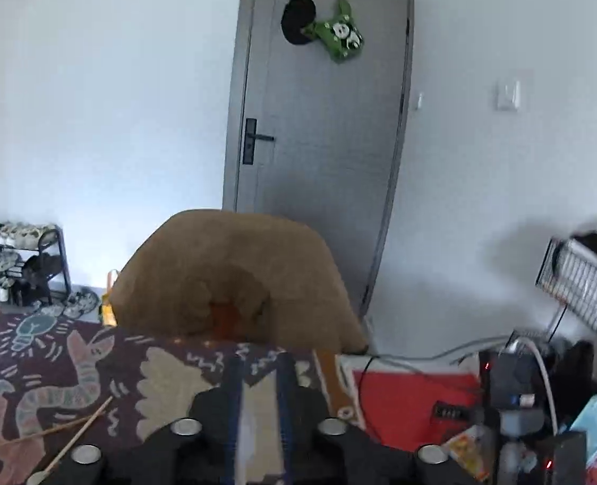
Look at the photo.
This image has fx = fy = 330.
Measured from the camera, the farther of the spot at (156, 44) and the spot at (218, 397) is the spot at (156, 44).
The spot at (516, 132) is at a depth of 0.73 meters.
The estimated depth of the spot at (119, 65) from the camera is 1.33 meters.
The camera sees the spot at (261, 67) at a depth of 1.42 meters.
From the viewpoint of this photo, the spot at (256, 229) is 0.69 meters away.
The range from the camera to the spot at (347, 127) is 1.56 meters.
